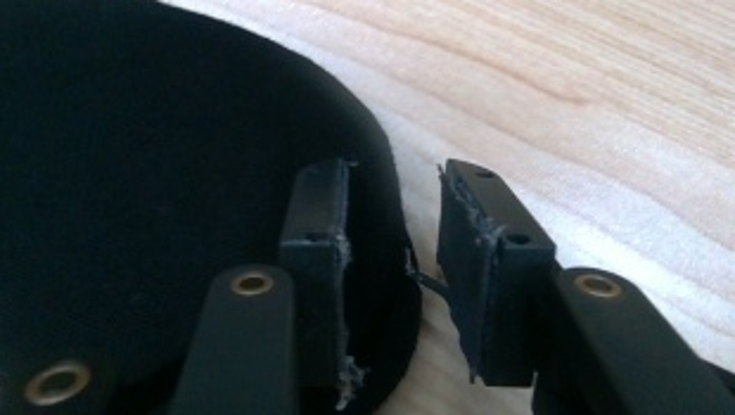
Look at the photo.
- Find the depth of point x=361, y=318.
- 8.8 cm
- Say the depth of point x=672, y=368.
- 5.7 cm
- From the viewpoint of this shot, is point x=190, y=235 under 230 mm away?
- yes
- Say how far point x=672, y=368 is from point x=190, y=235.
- 7.6 cm
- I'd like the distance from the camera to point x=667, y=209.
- 12.3 cm
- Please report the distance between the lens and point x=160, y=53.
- 10.5 cm
